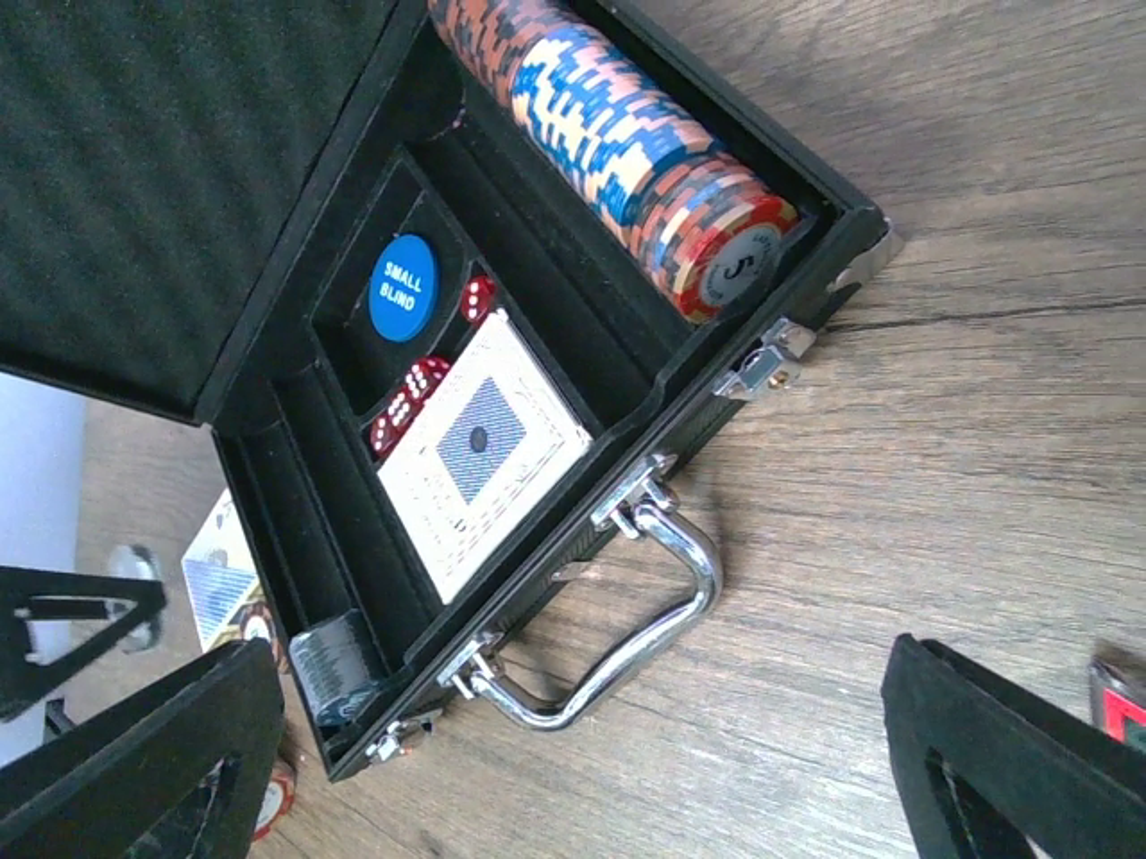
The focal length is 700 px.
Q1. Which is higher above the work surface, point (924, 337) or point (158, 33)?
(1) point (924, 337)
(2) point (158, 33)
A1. (2)

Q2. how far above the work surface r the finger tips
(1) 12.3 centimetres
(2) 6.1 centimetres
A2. (1)

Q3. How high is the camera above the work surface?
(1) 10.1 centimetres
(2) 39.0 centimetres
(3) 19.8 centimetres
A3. (3)

